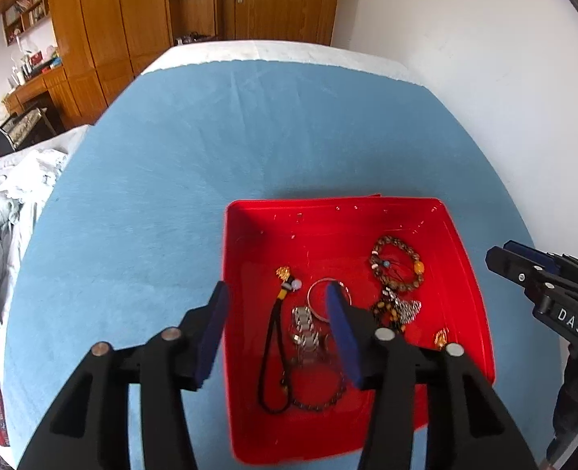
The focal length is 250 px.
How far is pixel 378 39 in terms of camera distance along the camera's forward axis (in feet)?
3.164

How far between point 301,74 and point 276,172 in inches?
15.84

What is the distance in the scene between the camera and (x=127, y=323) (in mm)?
221

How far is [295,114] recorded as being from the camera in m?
0.449

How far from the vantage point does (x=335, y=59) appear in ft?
2.285

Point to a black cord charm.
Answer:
(276, 325)

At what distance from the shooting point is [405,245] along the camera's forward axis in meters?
0.287

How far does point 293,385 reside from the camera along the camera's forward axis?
209 millimetres

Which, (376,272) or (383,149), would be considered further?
(383,149)

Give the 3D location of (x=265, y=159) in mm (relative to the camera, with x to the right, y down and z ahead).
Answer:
(-36, -115, 369)

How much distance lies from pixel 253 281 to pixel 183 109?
1.314 ft

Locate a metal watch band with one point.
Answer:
(305, 334)

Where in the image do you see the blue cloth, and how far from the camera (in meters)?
(195, 164), 0.351 meters

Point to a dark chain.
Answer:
[316, 397]

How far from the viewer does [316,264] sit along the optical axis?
279 mm

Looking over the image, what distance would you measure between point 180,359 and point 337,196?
310 mm

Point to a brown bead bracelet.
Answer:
(397, 262)

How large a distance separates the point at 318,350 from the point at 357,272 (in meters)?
0.099

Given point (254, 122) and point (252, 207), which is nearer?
point (252, 207)

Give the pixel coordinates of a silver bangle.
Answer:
(316, 298)

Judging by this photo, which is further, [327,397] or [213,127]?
[213,127]

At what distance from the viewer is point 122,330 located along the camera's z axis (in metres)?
0.216

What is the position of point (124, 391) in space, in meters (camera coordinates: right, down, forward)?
(-0.055, 0.054, 0.059)
